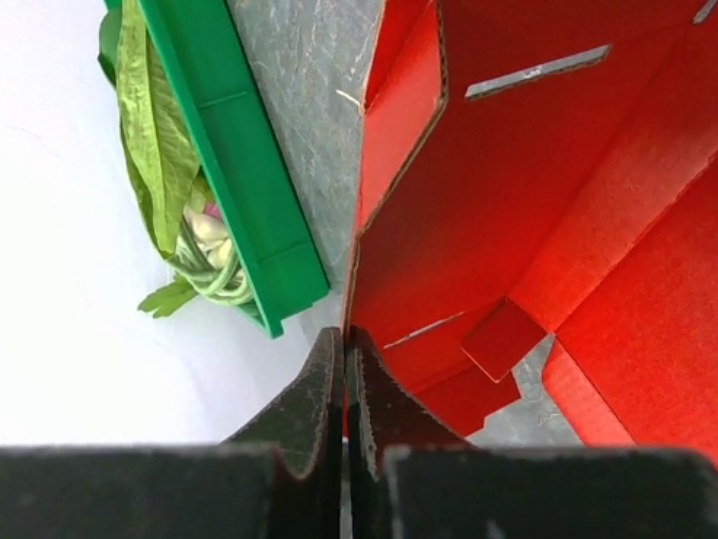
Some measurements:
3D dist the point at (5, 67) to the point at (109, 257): 236 mm
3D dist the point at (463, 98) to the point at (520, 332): 121 mm
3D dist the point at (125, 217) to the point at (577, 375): 581 mm
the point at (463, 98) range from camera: 106 mm
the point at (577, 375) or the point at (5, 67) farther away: The point at (5, 67)
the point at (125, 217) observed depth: 657 mm
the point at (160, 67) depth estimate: 421 mm
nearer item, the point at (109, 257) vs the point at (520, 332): The point at (520, 332)
